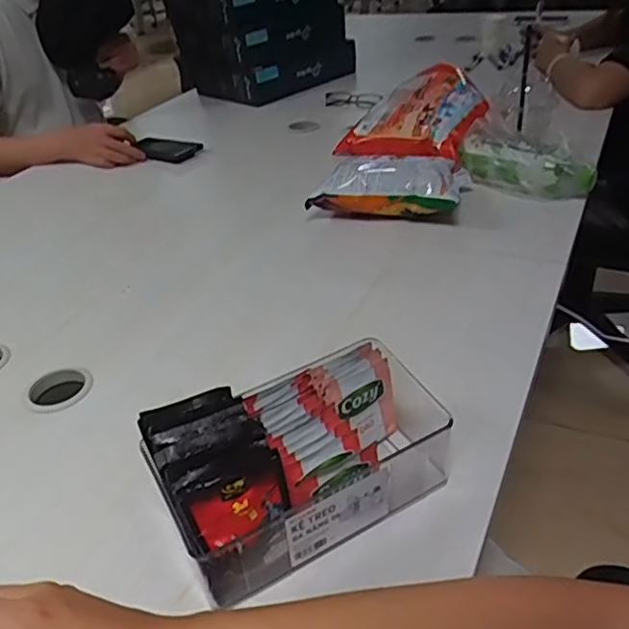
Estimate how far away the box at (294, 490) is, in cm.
47.6
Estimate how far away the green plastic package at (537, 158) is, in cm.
84.0
